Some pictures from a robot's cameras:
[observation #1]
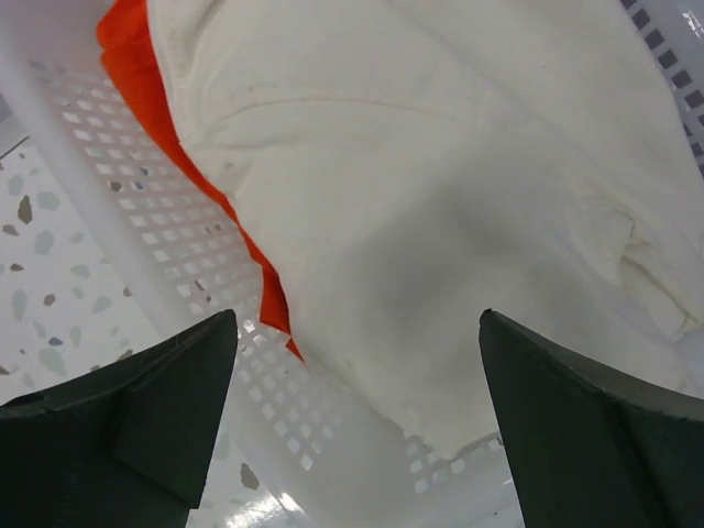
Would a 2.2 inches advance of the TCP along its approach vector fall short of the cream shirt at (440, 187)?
yep
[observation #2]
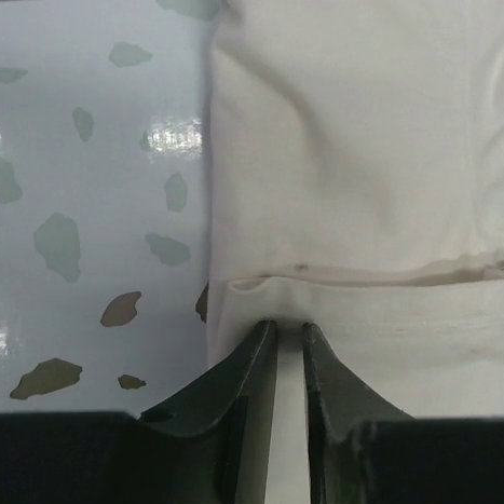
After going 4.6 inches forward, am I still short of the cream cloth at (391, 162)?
nope
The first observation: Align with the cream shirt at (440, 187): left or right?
right
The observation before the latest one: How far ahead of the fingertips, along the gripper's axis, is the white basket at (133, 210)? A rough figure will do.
3 inches
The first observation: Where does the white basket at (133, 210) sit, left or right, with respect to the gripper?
left
